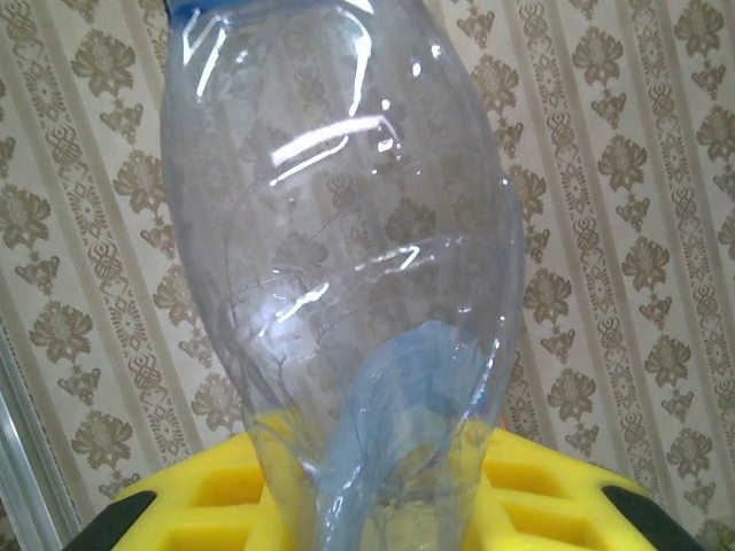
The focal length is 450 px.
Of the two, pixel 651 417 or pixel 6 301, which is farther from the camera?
pixel 651 417

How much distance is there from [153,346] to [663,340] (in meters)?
0.646

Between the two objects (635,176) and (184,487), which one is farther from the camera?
(635,176)

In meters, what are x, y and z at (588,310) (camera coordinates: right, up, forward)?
(0.280, -0.044, 0.574)

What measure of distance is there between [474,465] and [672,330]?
2.115ft

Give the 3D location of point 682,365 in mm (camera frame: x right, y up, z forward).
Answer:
(418, -120, 594)

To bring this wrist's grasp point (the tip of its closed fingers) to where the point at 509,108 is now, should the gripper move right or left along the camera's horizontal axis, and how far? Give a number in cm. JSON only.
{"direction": "right", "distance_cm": 16.6}

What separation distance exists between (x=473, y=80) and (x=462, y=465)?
545 millimetres

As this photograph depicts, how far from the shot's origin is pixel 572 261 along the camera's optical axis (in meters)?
0.567

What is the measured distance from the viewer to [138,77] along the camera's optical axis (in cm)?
49.5

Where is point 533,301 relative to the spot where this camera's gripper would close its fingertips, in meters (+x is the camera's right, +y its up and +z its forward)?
(0.203, 0.003, 0.472)

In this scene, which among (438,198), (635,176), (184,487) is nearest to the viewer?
(184,487)

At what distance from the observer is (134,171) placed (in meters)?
0.503

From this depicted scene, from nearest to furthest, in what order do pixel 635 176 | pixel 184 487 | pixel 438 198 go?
pixel 184 487 → pixel 438 198 → pixel 635 176

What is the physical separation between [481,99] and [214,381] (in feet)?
1.532

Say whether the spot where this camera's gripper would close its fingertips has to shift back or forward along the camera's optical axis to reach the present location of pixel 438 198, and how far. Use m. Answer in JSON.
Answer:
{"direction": "forward", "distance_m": 0.242}

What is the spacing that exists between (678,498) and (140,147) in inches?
32.43

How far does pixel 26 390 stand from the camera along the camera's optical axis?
0.503 metres

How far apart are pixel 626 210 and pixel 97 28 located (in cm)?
66.1

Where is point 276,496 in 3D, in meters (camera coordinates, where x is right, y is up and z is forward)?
(-0.015, -0.034, 0.068)

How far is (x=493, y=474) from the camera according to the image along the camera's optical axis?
0.072m

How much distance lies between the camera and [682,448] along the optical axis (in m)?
0.603

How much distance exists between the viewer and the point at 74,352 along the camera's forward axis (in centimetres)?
51.1

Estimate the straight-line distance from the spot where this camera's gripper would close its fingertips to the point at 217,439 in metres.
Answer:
0.508

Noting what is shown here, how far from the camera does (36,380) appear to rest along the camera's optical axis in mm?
507

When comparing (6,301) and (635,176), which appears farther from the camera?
(635,176)

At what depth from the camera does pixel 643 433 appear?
23.44 inches
